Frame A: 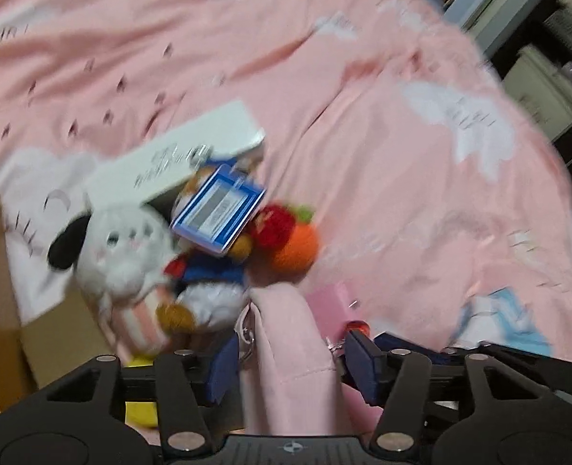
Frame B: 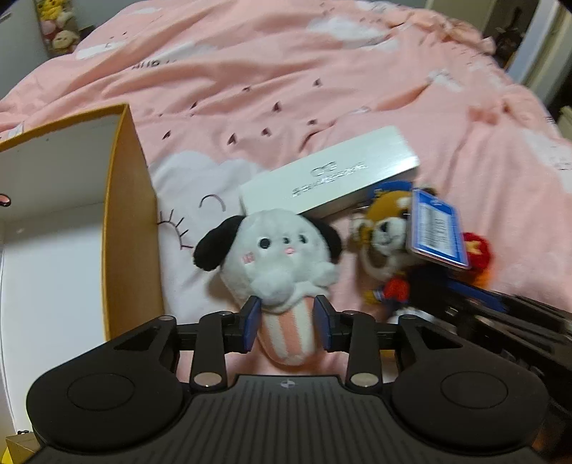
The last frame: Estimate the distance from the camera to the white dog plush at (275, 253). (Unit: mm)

The white dog plush at (275, 253) appears at a camera distance of 175 millimeters.

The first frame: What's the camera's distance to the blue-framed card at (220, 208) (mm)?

The blue-framed card at (220, 208) has a depth from the camera of 219 millimeters.

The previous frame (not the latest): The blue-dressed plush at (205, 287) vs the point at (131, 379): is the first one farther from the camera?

yes

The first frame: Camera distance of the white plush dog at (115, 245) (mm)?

The range from the camera to the white plush dog at (115, 245) is 218 millimeters.

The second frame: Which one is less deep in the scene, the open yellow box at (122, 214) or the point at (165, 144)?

When the open yellow box at (122, 214) and the point at (165, 144) are compared by distance to the camera, the closer is the open yellow box at (122, 214).

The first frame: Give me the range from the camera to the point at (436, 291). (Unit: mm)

The estimated depth of the point at (436, 291) from the camera is 233 millimeters.

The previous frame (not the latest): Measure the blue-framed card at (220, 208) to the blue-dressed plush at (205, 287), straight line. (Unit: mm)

As the crow flies, the blue-framed card at (220, 208) to the blue-dressed plush at (205, 287) is 50 millimeters.

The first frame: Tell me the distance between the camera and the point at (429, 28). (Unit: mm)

The scene depth at the point at (429, 28) is 773 millimeters.

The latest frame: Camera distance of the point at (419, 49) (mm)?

The point at (419, 49) is at a depth of 505 millimeters.

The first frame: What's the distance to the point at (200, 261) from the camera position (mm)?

From the lens, the point at (200, 261) is about 224 millimeters away.

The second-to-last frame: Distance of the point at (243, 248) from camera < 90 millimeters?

no

